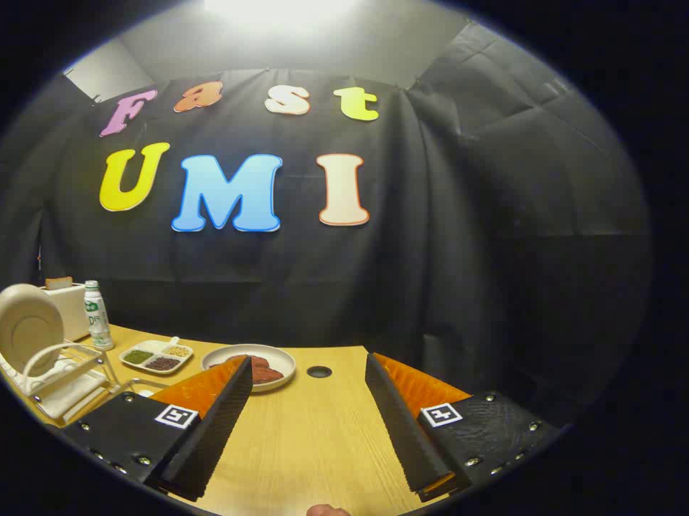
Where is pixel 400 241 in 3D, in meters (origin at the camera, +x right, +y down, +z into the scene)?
(0.192, -0.063, 0.781)

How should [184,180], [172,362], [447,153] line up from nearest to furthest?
[172,362] → [184,180] → [447,153]

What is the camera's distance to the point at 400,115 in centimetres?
86.1

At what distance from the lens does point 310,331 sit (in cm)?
69.5

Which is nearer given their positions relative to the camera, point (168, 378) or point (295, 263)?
point (168, 378)

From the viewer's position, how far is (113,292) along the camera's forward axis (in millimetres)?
496

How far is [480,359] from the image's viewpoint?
0.570 metres

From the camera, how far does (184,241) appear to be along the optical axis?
0.602 m

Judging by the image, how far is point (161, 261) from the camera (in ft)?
1.876

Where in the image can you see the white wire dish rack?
[63, 373]

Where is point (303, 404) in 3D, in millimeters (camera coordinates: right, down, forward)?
(-58, 274, 309)

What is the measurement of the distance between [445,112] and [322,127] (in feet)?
1.731

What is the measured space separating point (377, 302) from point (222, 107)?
1.054 meters

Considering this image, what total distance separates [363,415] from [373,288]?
0.510 metres

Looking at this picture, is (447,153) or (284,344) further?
(447,153)

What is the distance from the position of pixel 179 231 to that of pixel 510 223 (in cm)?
101.5

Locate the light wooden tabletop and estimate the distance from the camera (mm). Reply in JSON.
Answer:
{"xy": [307, 437], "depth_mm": 219}

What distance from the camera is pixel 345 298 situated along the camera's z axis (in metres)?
0.733

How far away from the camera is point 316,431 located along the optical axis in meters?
0.236
